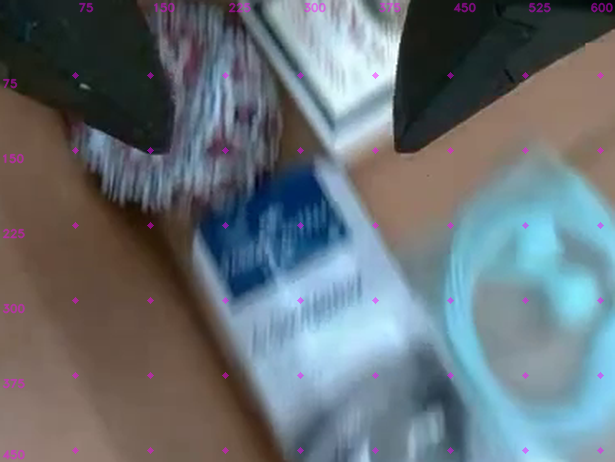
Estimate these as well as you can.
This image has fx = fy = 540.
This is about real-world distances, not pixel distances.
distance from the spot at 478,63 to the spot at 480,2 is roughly 9 mm
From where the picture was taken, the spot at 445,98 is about 77 mm away.
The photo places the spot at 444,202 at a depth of 182 mm.
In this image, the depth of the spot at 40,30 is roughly 67 mm.
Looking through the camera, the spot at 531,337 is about 170 mm away.
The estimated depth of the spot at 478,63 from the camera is 67 mm.
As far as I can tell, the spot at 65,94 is 78 mm from the camera.
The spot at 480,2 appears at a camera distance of 59 mm.
